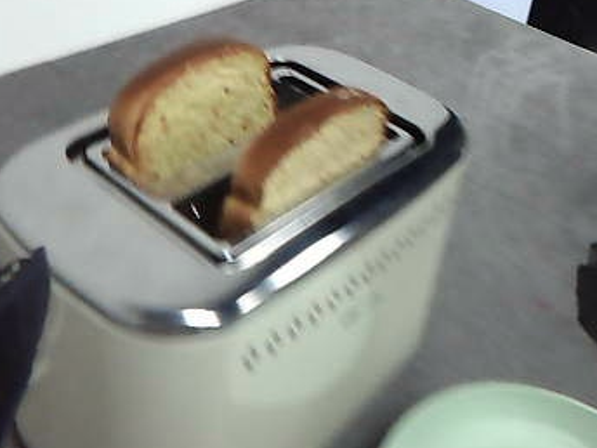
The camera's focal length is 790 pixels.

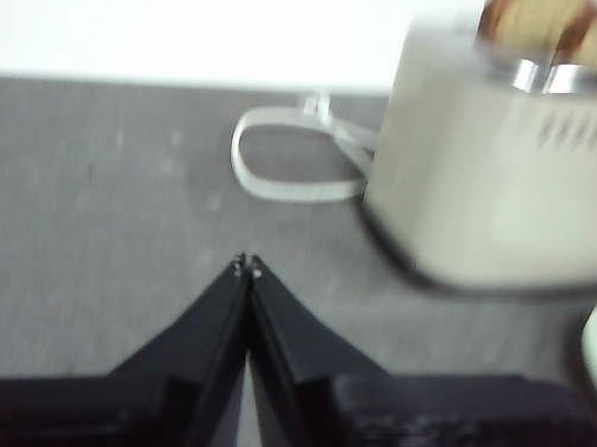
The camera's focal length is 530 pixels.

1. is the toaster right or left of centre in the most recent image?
right
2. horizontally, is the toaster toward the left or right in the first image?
left
